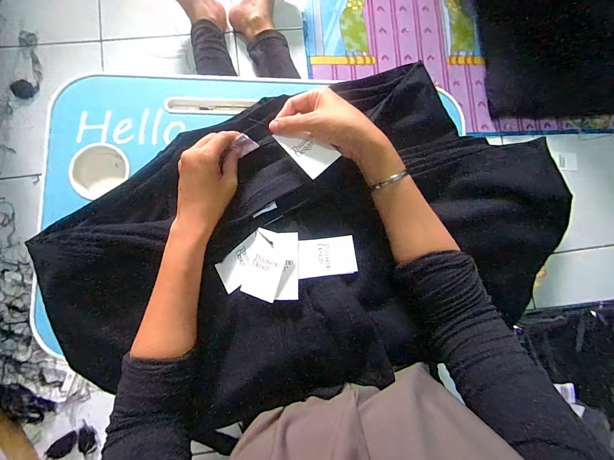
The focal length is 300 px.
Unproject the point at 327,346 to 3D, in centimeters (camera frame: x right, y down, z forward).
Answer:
(2.5, 14.3, 36.2)

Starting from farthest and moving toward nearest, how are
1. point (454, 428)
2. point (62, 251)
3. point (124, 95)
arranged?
point (124, 95), point (62, 251), point (454, 428)

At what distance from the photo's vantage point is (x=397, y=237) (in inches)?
13.77

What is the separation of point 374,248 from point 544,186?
0.211 m

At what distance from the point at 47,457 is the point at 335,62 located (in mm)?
1015

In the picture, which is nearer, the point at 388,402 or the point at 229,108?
the point at 388,402

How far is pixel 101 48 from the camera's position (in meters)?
0.681

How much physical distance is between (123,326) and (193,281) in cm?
11.0

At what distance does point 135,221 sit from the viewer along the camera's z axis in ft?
1.244

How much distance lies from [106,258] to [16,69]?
62.1 centimetres

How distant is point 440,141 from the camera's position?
39.5cm

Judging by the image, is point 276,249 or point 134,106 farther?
point 134,106

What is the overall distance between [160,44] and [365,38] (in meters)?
0.480

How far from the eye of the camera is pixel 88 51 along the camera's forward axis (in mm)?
677

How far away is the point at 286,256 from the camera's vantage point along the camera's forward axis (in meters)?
0.356

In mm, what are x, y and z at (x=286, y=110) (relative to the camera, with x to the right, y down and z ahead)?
(-25, -150, 370)

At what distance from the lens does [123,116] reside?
0.418m

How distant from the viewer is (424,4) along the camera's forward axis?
0.723m

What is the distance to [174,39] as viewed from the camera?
0.692 metres

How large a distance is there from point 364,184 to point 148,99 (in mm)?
328

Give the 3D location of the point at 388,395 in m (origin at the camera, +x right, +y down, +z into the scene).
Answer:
(0.077, 0.157, 0.281)

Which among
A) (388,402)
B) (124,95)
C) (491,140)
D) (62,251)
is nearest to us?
(388,402)

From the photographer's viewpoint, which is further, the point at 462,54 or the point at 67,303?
the point at 462,54
